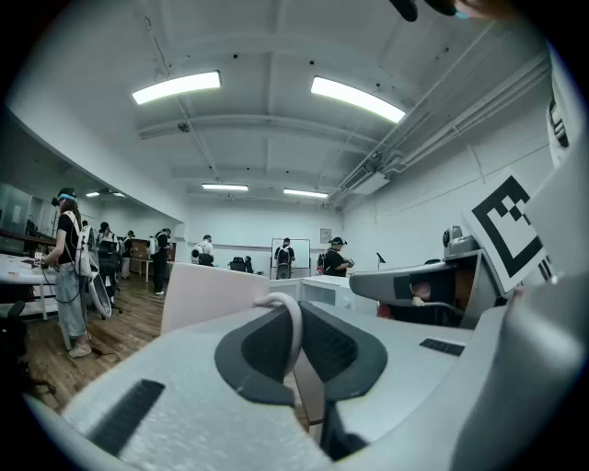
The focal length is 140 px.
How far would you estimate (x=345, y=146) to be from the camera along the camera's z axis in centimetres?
255.1

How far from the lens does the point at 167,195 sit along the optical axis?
3.009 metres

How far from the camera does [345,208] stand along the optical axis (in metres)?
5.116

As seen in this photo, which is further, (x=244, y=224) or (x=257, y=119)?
(x=244, y=224)

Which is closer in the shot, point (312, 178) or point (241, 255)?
point (312, 178)

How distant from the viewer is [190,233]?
4.206 m

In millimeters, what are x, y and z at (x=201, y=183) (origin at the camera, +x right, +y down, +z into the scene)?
(-2970, -1564, 3778)

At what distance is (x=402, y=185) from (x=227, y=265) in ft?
17.929

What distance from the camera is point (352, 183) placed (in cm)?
326.7

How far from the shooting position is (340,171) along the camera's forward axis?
3.637m

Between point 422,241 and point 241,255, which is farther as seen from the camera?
point 241,255

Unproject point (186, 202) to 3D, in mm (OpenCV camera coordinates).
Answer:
(-3745, -1039, 4030)

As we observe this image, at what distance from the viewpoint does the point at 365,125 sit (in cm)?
211.7

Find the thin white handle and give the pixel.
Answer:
(296,326)

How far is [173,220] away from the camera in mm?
3748

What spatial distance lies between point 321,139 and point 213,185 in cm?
276.9

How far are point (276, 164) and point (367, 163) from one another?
227.3cm

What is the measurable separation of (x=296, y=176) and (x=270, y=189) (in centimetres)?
110.8
